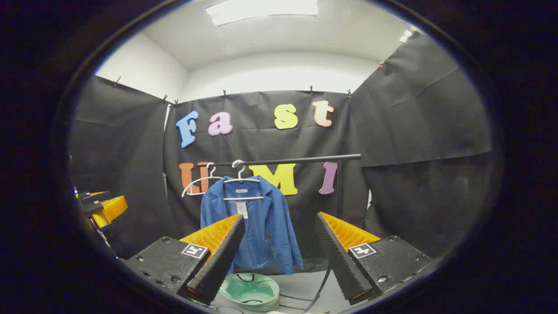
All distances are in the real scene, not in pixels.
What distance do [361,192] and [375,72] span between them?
43.76 inches

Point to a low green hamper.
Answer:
(249,291)

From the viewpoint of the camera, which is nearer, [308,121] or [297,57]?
[308,121]

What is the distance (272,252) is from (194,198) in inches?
31.03

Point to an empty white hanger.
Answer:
[198,181]

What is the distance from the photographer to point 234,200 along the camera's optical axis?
62.7cm

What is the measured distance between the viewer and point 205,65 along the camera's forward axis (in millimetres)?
1625

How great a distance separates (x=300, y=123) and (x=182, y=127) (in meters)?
1.114

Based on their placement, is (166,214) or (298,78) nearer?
(166,214)

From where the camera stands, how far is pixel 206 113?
1144mm

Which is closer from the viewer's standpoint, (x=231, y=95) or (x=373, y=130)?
(x=373, y=130)

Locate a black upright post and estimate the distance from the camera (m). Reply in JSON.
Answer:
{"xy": [339, 205], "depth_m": 0.384}

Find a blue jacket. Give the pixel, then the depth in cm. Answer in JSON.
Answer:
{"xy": [256, 223], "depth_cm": 63.5}

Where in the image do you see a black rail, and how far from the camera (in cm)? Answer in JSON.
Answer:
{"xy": [287, 160], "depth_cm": 50.0}

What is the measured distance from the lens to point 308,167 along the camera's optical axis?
107.5cm

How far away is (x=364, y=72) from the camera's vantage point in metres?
1.523

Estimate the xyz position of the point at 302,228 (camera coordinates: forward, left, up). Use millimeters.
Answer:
(1037, -197, -673)

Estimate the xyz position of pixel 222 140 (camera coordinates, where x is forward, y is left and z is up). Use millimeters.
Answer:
(1114, 468, 159)

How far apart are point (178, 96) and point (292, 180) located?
2.063 meters

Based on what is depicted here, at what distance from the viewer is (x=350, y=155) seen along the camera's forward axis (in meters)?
0.387

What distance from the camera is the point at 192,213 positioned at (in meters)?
0.971

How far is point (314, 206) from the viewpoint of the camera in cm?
105.1
